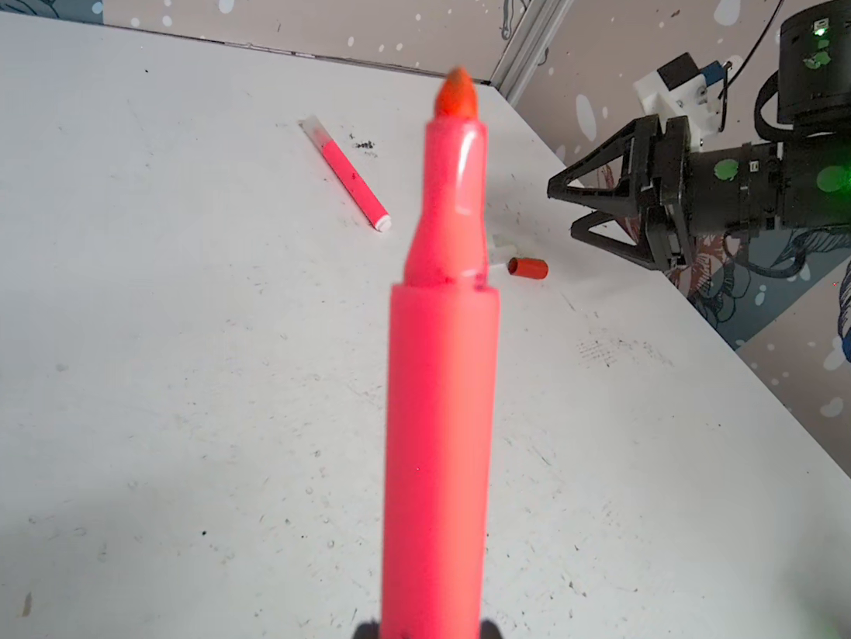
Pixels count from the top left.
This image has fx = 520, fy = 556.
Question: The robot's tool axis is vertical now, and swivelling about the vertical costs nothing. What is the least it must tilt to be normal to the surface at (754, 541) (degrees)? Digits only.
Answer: 0

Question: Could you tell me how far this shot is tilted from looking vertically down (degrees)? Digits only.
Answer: 51

